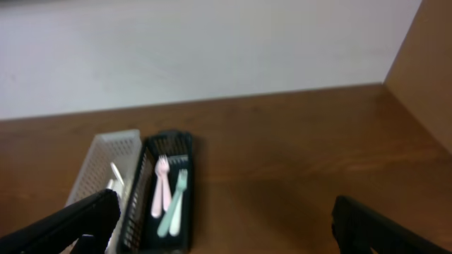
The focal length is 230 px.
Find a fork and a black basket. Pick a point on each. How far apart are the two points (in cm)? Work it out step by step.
Fork: at (181, 185), depth: about 55.9 cm
Black basket: at (170, 144), depth: about 60.9 cm
Offset in the image plane: about 10.5 cm
Depth offset = 60.9 - 55.9 = 5.0 cm
Total distance = sqrt(offset in the image plane^2 + depth offset^2) = sqrt(10.5^2 + 5.0^2) = 11.6 cm
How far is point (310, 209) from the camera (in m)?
0.504
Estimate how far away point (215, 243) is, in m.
0.474
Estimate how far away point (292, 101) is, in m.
0.777
